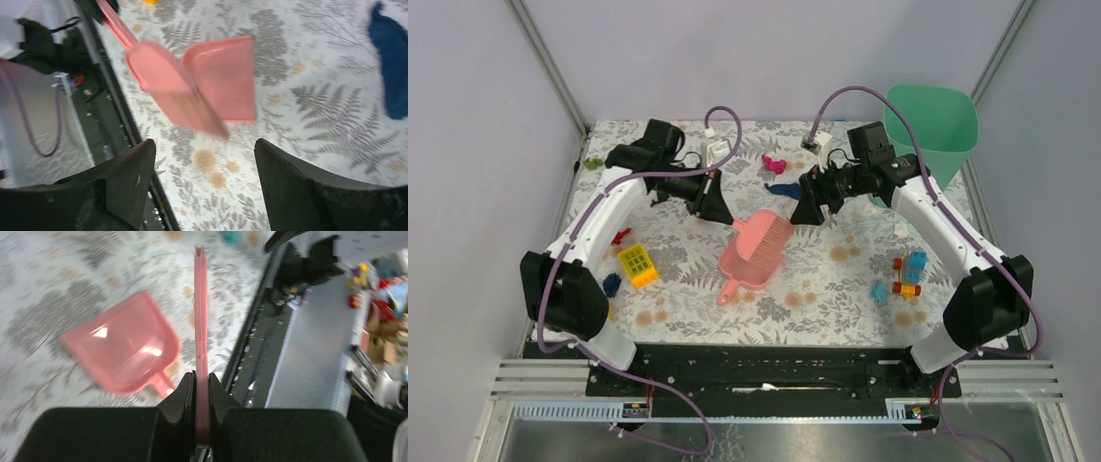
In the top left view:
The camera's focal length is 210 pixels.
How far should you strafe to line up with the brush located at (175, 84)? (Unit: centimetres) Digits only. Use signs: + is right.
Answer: -2.5
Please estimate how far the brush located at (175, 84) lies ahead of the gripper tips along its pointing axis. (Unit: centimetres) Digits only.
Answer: 5.5
